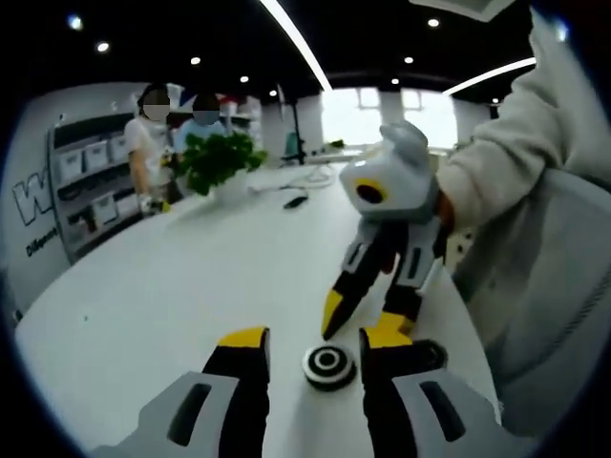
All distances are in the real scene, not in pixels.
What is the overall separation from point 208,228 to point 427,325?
55.2cm

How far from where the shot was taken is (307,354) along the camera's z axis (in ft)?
0.50

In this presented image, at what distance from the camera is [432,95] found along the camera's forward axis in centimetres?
375.2

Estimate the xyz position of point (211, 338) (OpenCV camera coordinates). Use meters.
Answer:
(-0.111, 0.116, 0.185)

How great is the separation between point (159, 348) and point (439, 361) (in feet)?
0.94

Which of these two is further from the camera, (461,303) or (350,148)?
(350,148)

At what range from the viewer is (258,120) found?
13.827 feet

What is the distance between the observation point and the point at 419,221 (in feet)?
0.53

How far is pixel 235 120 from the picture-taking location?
3410 mm

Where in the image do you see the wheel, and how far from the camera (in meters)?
(329, 367), 0.134 meters

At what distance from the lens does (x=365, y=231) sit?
20.7 cm

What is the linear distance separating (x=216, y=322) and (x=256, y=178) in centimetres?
124.0

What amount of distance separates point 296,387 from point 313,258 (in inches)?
8.47

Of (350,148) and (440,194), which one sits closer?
(440,194)

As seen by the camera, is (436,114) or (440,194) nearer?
(440,194)

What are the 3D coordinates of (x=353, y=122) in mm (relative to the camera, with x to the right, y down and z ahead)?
(1099, -2894, 4612)

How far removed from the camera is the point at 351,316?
0.21 m

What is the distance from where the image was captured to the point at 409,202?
0.15m
